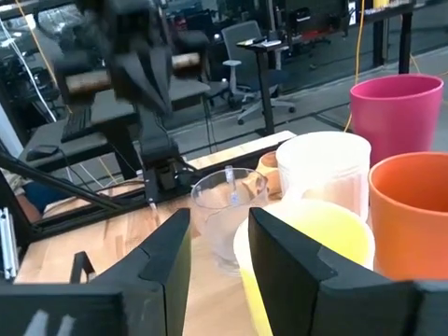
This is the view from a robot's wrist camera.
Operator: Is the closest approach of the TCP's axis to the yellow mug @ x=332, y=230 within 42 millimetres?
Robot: No.
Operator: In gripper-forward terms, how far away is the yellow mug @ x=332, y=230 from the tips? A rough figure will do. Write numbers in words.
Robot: Eighty-eight millimetres.
